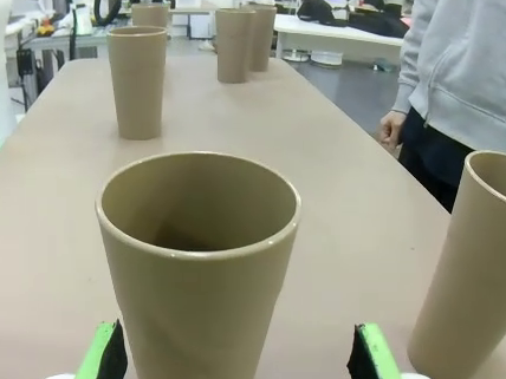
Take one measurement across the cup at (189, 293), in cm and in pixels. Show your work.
Real span: about 7.3 cm
Endpoints: (111, 274), (271, 315)
Apparent span = sqrt((271 - 111)^2 + (315 - 274)^2) = 165 px
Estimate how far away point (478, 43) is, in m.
0.591
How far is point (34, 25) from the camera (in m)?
2.617
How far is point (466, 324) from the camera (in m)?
0.237
